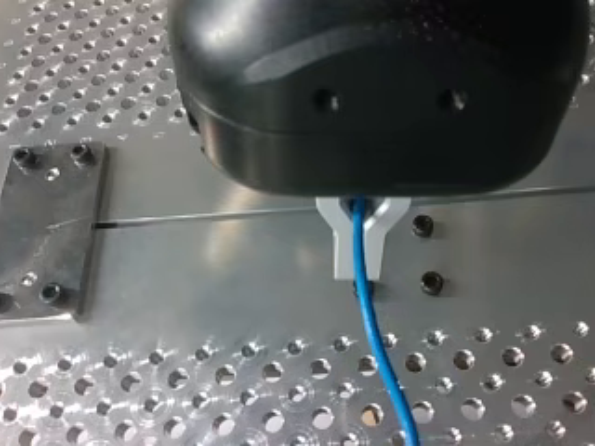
- distance camera to point (43, 235): 28.0 centimeters.
- point-to-point distance point (590, 197)–point (73, 225): 25.0 centimeters.
- point (330, 264) camera range: 26.1 centimeters.
- point (514, 314) z distance from camera: 24.0 centimeters.
- point (590, 197) camera range: 26.7 centimeters.
- deeper of point (73, 225) and point (350, 333): Point (73, 225).
